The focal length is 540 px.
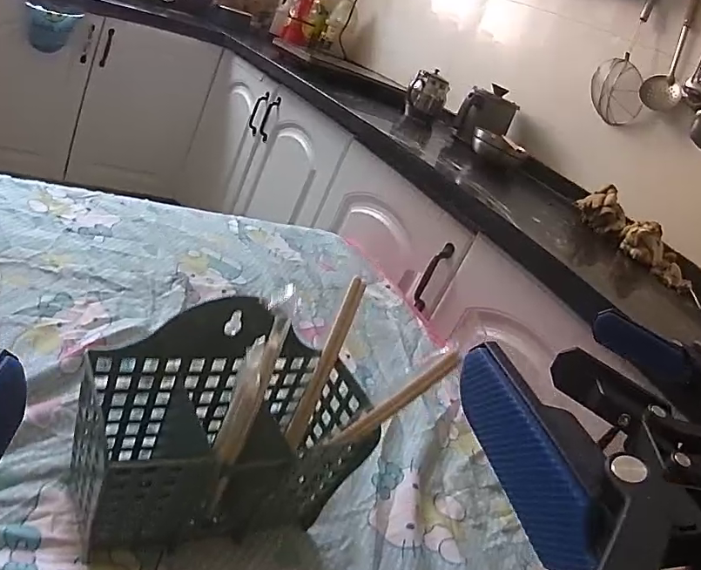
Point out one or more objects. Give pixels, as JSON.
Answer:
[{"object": "dark green slotted utensil basket", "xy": [211, 432]}, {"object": "black counter", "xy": [493, 179]}]

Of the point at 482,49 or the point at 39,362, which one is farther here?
the point at 482,49

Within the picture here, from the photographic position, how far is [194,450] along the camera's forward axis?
294mm

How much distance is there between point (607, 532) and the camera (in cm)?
7.3

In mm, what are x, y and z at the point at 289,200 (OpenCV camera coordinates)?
(-143, -198, 1254)

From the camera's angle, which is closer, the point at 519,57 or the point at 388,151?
the point at 388,151

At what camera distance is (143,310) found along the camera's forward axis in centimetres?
50.4

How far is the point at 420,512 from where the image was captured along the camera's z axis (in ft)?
1.455

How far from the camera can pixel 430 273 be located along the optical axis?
0.854 metres

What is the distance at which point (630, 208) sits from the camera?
113.1 cm

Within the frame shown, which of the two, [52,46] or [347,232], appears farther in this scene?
[52,46]

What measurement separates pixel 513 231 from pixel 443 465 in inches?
13.98

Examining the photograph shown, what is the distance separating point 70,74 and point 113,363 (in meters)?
1.490

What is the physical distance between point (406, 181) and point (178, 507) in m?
0.748

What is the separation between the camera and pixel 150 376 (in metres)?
0.305

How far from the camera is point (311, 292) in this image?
0.688 metres

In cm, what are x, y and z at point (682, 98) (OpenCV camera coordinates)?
(77.5, -37.3, 99.4)

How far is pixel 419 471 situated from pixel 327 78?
1128 mm
